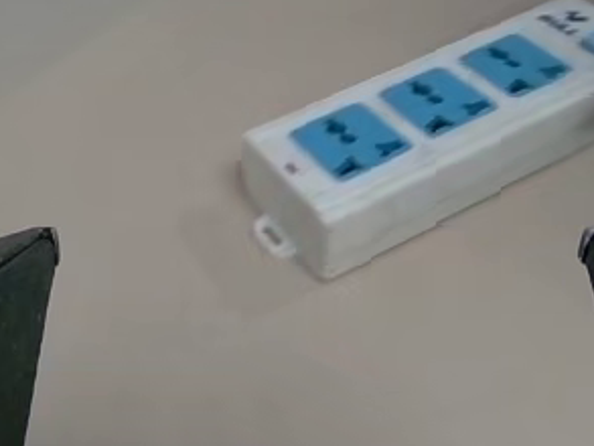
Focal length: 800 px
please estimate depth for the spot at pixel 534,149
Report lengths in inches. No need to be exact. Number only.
12

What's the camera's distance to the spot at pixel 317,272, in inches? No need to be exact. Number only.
11

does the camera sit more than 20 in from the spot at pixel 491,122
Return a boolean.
false

